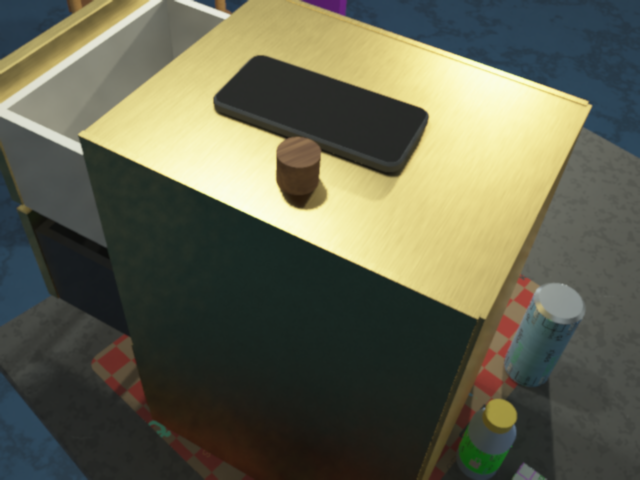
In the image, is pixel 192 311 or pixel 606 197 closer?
pixel 192 311

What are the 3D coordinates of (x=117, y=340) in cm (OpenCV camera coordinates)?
(-23.6, 11.7, 82.9)

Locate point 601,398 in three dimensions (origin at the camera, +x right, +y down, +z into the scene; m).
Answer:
(0.322, 0.181, 0.813)

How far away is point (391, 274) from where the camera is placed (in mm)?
405

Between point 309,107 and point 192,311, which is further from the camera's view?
point 192,311

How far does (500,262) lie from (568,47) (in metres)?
2.65

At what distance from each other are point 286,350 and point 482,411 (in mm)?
273

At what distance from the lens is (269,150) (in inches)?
18.48

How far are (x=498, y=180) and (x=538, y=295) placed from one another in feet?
1.02

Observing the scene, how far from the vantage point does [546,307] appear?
0.73 m

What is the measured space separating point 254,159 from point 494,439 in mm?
390

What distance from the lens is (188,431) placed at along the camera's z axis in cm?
73.4

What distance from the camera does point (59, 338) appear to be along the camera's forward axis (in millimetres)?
827

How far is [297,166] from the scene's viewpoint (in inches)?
16.79

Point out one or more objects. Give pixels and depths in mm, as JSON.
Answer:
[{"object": "can", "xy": [544, 334], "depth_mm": 740}, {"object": "bottle", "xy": [487, 440], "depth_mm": 686}]

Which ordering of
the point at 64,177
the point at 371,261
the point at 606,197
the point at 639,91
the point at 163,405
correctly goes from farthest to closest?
the point at 639,91 → the point at 606,197 → the point at 163,405 → the point at 64,177 → the point at 371,261

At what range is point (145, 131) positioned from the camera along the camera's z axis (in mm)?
475

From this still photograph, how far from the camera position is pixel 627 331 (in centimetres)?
87.8
